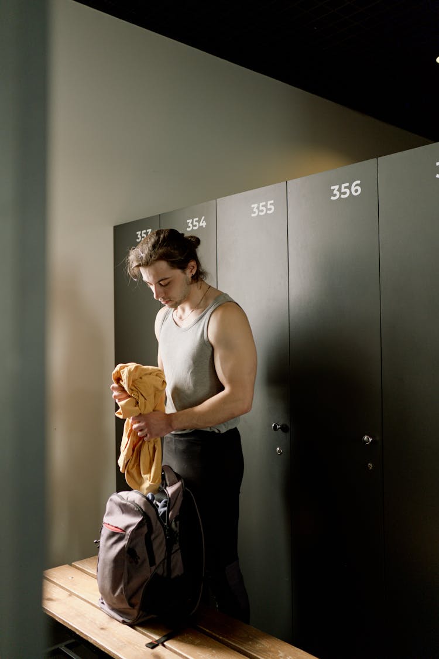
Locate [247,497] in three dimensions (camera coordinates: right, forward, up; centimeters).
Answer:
(12, 237, -70)

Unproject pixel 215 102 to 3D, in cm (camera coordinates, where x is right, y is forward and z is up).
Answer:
(-3, 350, 140)

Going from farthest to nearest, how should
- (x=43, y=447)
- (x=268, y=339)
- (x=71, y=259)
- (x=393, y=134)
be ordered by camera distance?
(x=393, y=134) > (x=71, y=259) > (x=268, y=339) > (x=43, y=447)

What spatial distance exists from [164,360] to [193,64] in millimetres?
2124

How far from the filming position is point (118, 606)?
1767 millimetres

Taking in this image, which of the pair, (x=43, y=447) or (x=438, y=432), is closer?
(x=43, y=447)

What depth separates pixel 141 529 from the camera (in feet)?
5.69

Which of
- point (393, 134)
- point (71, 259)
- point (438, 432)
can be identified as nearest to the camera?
point (438, 432)

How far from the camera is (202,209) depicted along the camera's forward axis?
255 cm

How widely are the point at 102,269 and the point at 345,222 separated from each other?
1479mm

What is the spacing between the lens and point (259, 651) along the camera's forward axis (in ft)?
5.45

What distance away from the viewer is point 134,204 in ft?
10.3

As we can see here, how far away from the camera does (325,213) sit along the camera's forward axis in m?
2.07

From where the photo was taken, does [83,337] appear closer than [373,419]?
No

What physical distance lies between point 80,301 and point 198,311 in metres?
1.12

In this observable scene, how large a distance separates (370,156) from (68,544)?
3.53 m

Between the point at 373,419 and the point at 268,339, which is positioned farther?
the point at 268,339

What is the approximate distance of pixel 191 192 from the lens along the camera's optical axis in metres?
3.42

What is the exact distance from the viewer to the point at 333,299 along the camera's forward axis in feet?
6.69

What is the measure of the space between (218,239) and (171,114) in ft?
3.97

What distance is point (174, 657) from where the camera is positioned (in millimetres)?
1606

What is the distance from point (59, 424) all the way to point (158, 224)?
112 centimetres

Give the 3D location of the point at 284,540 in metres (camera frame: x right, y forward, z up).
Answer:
(0.26, 2.23, -0.83)
